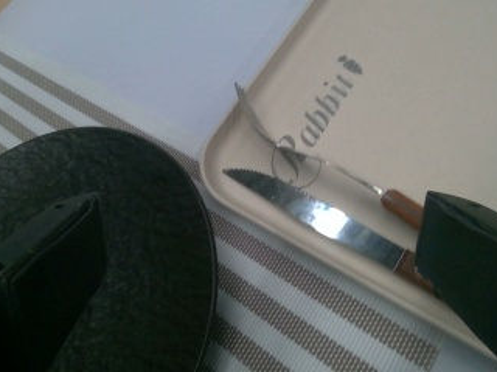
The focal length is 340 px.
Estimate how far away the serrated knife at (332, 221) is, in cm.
18.1
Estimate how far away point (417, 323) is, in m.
0.155
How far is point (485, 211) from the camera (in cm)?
7.6
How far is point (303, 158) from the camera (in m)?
0.203
